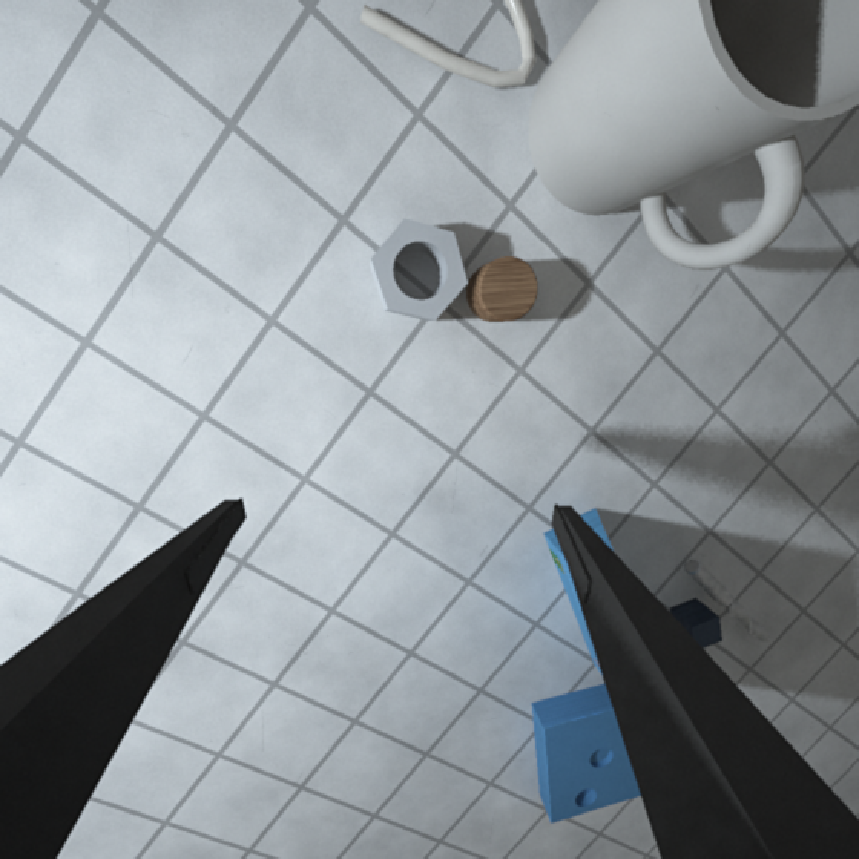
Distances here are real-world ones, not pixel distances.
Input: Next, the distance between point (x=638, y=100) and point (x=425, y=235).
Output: 9 centimetres.
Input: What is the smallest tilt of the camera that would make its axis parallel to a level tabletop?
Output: 73°.
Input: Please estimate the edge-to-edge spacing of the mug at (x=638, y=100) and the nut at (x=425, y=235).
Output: 6 centimetres.
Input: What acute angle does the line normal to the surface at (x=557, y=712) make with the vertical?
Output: 90°.
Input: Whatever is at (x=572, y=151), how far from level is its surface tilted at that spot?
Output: 90°.
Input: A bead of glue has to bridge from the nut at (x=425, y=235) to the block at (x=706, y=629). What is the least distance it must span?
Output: 25 centimetres.
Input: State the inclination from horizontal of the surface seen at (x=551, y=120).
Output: 90°.
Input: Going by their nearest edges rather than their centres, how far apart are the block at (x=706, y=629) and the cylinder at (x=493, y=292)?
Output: 23 centimetres.
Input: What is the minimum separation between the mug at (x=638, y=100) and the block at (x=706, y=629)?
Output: 22 centimetres.
